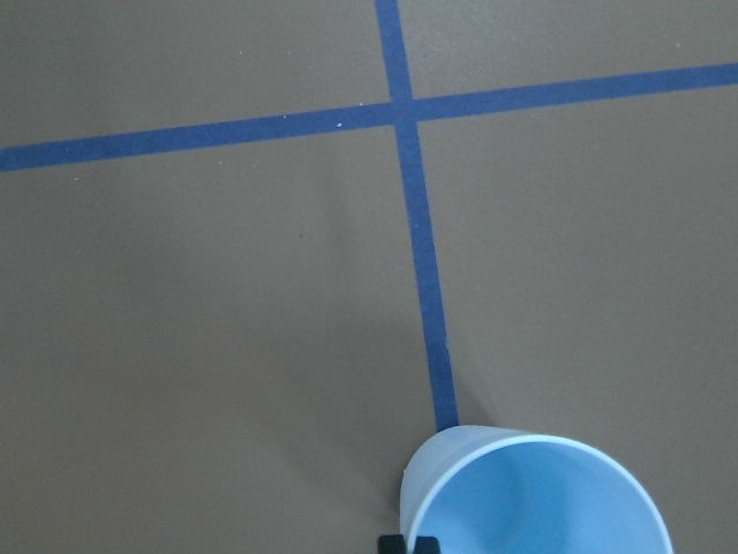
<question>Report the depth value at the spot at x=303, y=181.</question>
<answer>232 millimetres</answer>
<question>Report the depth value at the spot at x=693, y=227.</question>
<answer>242 millimetres</answer>
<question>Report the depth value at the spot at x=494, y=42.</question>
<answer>239 millimetres</answer>
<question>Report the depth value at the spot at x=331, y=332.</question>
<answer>230 millimetres</answer>
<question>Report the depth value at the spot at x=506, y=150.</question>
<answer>238 millimetres</answer>
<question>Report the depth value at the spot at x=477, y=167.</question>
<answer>237 millimetres</answer>
